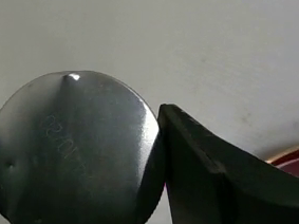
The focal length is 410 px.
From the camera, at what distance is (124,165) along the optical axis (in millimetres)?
123

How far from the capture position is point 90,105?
0.125 meters

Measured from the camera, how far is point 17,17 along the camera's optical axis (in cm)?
34.2

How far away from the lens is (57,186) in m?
0.118

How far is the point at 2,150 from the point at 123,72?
23.6 cm

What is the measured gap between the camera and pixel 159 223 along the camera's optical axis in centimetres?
33.3

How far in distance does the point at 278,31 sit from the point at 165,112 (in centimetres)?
27.6

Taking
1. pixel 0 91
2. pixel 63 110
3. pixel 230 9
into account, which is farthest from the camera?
pixel 230 9

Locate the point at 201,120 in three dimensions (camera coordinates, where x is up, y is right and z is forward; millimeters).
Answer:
(-7, 42, 354)

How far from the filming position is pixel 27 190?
4.62 inches

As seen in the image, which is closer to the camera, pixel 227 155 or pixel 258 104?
pixel 227 155

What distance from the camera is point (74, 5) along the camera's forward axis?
35.3 cm

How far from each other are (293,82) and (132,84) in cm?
14.1

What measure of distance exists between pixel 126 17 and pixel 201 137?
10.45 inches

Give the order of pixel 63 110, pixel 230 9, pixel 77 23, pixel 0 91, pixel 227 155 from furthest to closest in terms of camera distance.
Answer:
pixel 230 9 > pixel 77 23 > pixel 0 91 > pixel 63 110 > pixel 227 155

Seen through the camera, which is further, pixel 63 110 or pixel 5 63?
pixel 5 63

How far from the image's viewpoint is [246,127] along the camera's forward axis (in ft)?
1.183

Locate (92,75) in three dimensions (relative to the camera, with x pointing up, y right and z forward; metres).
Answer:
(0.012, -0.018, 0.131)

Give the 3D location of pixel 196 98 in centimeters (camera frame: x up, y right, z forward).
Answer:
(1.2, 3.9, 35.7)

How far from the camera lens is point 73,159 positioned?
0.120 metres

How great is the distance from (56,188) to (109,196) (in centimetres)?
1.5
